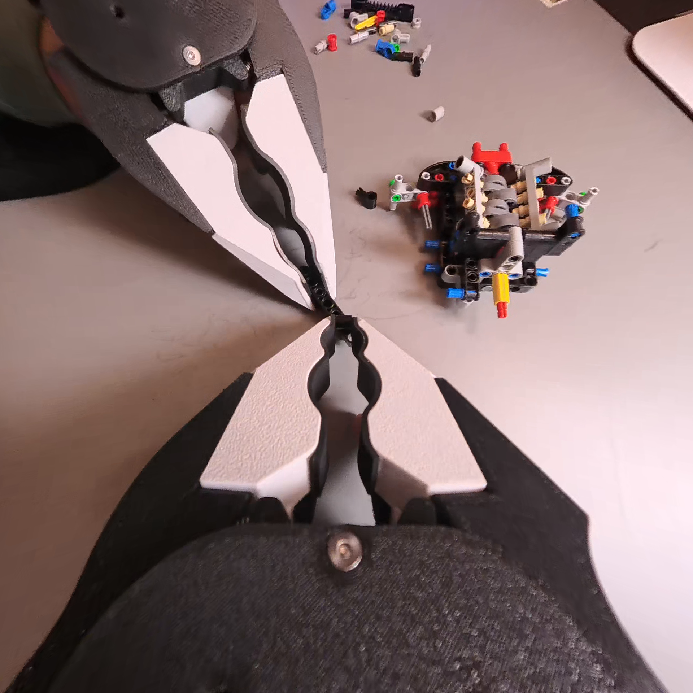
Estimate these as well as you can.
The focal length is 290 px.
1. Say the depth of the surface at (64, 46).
0.10m.
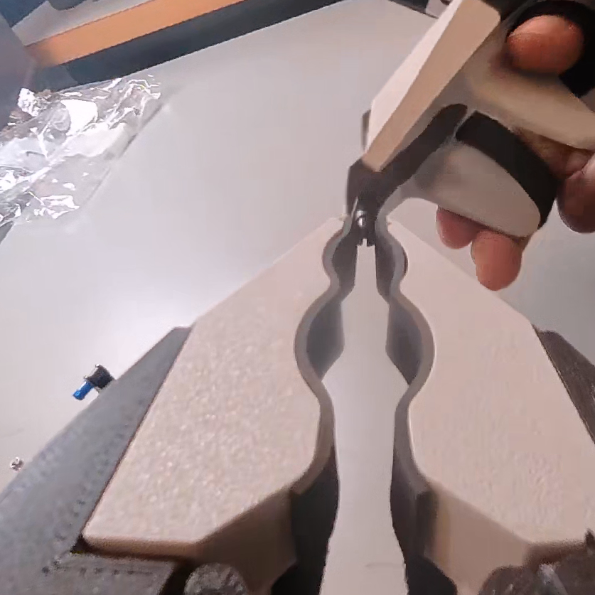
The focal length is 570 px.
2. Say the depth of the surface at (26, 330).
0.40m.
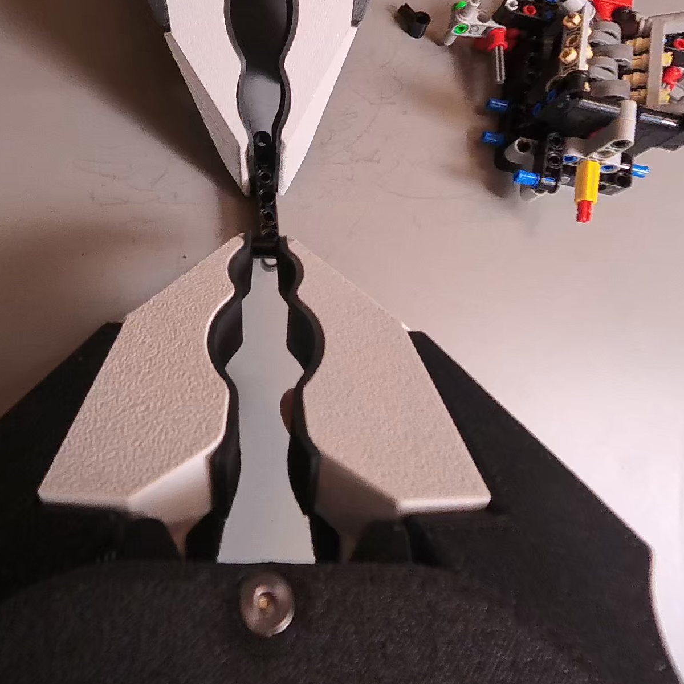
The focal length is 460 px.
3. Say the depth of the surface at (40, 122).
0.16m.
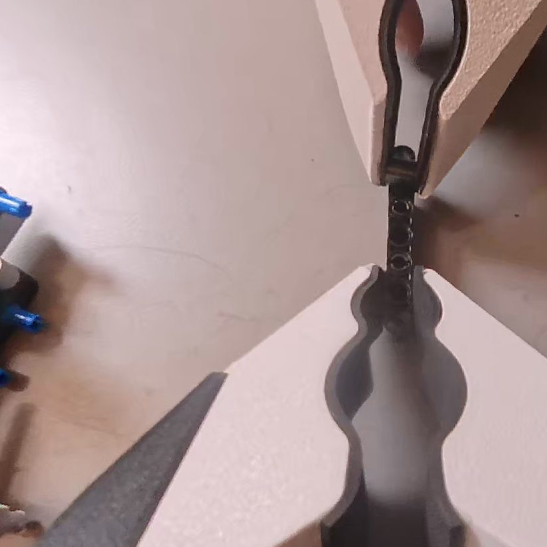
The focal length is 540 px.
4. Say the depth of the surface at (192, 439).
0.09m.
